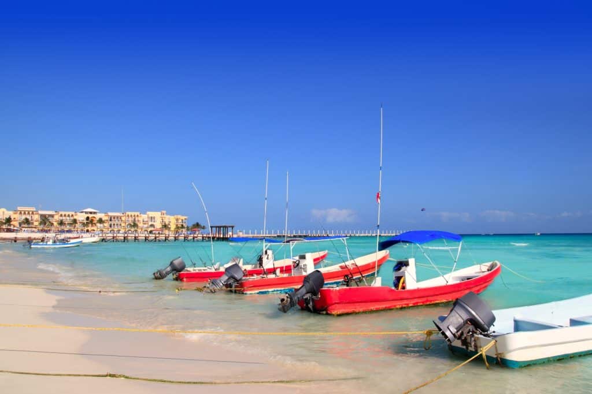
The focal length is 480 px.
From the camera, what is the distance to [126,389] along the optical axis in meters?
6.93

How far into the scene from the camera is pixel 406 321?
13586 millimetres

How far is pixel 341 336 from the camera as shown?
1156 centimetres

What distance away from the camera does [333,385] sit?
7723mm

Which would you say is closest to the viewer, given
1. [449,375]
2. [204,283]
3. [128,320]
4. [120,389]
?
[120,389]

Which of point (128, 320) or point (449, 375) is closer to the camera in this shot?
point (449, 375)

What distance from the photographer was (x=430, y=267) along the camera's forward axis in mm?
33719

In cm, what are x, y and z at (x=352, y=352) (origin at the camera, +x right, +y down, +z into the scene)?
(119, 325, 996)

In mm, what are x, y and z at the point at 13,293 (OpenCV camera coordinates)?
(-10100, 3463, 17094)

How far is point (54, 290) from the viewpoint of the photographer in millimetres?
19219

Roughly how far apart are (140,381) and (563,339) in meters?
7.48

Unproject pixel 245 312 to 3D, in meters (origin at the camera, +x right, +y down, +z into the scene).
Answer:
(-1.61, 3.66, 15.18)

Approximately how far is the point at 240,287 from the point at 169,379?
11.5m

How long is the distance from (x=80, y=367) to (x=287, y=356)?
3.78m

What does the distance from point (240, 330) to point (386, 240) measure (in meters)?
6.22

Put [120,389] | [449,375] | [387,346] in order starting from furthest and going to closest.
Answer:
[387,346], [449,375], [120,389]

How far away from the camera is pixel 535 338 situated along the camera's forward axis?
8508mm

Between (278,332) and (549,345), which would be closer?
(549,345)

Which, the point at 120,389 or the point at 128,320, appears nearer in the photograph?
the point at 120,389

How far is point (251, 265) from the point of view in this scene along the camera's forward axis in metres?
25.1

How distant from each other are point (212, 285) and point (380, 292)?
762cm

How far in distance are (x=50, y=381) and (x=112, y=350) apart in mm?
2363

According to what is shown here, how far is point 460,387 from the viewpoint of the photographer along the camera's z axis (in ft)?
25.4
